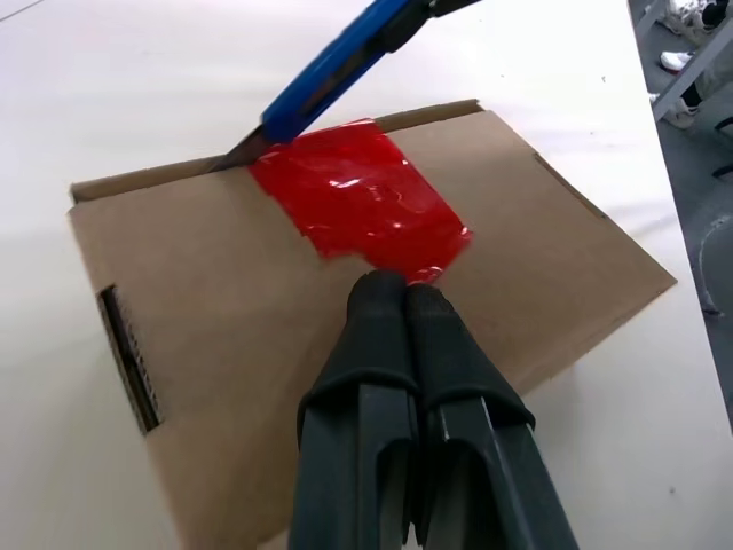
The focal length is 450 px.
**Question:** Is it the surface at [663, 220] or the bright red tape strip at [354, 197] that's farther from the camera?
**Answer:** That would be the surface at [663, 220].

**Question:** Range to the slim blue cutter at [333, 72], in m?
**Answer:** Estimated at 0.137 m.

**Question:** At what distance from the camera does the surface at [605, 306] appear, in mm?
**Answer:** It's about 126 mm away.

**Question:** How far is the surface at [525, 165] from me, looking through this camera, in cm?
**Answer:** Somewhere near 16.5 cm.

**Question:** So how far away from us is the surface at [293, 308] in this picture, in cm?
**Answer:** Its depth is about 10.7 cm.

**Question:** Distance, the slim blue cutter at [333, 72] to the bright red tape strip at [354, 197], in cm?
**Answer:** ~3.9 cm

